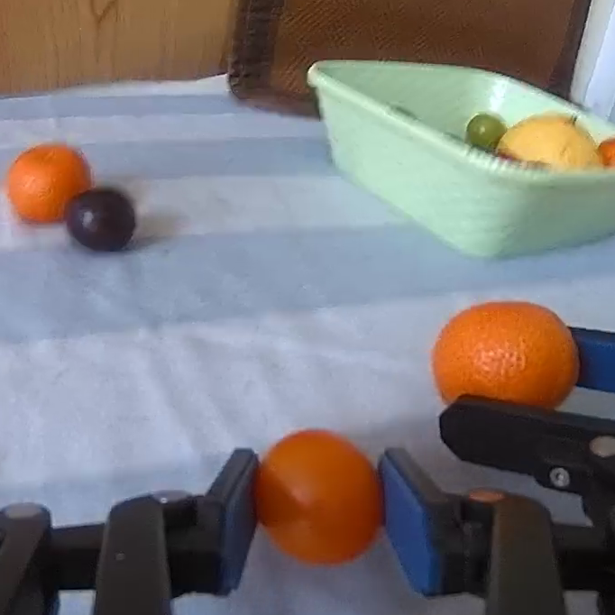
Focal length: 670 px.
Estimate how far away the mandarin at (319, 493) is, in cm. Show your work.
True size ≈ 2.9 cm
Endpoints: (319, 430), (319, 565)
Size in the image = 565 - 430 = 135 px
Distance = focal length * true size / size in the image = 670 * 2.9 / 135 = 14.4 cm
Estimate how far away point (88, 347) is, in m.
0.214
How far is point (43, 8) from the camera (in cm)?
41.6
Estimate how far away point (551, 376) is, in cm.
17.3
